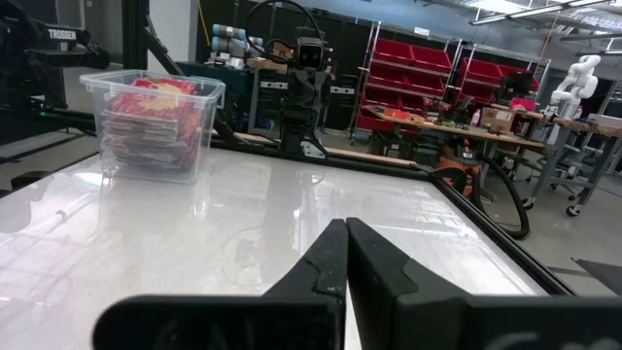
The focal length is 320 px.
Question: Would pixel (235, 147) be more than 55 centimetres from the camera in this shot?
[A] Yes
[B] No
Answer: A

Question: depth of pixel (95, 152)
[A] 213.7 centimetres
[B] 56.8 centimetres
[C] 414.7 centimetres
[D] 110.1 centimetres
Answer: B

Question: Is pixel (554, 57) in front of pixel (408, 163), as seen from the camera?
[A] Yes
[B] No
Answer: B

Question: farther from camera: pixel (580, 29) or pixel (275, 161)?
[A] pixel (275, 161)
[B] pixel (580, 29)
Answer: B

Question: Report the depth value at pixel (6, 23).
[A] 28.1 centimetres
[B] 61.1 centimetres
Answer: B

Question: Pixel (554, 57) is how far from pixel (6, 23)?
[A] 608.4 centimetres
[B] 2858.4 centimetres
[C] 280.7 centimetres
[D] 1318.7 centimetres
Answer: A

